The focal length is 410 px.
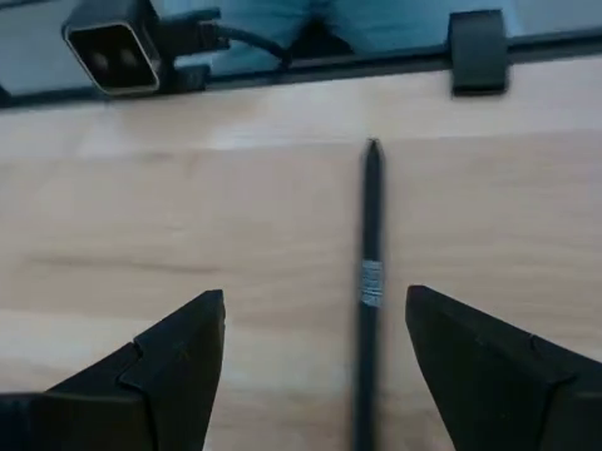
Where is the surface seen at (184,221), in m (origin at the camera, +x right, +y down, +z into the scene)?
(-0.057, -0.002, 0.196)

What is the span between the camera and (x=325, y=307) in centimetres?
16.3

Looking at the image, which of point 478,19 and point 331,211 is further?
point 478,19

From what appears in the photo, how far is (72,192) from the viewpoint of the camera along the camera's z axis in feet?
0.72

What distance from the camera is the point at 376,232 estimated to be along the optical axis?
0.17 metres

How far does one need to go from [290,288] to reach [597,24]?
19.2 centimetres

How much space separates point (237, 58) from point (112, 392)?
0.723 ft

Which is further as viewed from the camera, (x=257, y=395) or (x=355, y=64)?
(x=355, y=64)

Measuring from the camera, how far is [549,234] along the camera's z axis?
0.16 metres

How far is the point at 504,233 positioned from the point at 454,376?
0.10 metres

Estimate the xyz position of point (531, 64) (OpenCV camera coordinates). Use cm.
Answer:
(11.0, -7.7, 20.1)

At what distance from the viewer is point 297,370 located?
15.3cm

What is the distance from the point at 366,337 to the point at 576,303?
7.4 centimetres

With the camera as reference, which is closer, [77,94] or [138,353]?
[138,353]

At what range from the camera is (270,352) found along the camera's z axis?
0.16m

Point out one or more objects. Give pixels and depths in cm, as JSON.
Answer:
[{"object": "black pen", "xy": [369, 282], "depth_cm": 16.3}]

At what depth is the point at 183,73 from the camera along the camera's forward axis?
23.9 centimetres

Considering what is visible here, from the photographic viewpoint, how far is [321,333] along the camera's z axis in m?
0.16
